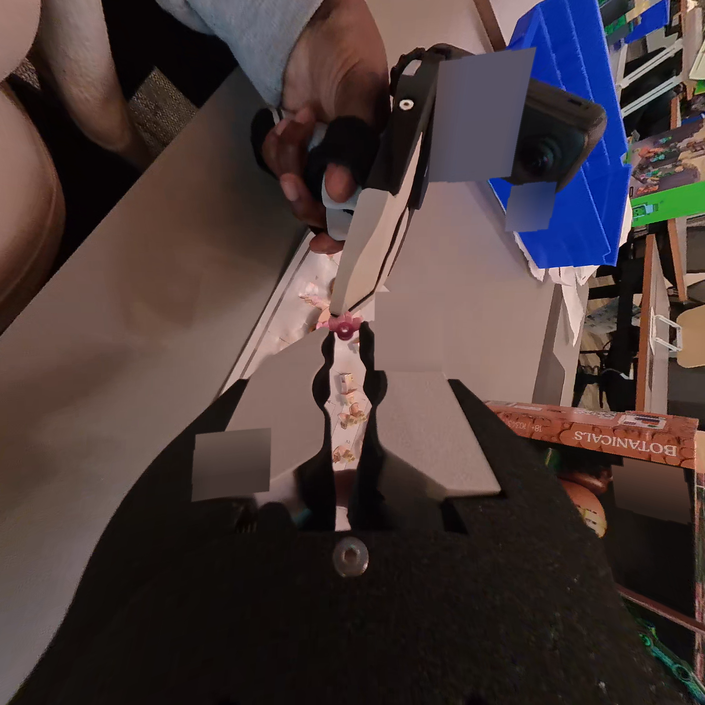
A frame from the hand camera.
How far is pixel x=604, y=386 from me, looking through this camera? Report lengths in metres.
Close to 1.673 m.
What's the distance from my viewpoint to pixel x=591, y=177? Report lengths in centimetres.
Around 53.5 cm.
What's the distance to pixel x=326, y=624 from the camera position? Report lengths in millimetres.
42 mm.
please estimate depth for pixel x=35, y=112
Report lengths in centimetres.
Looks like 22.5 cm.
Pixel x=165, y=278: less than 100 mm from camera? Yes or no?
no
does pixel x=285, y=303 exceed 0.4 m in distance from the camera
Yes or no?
no
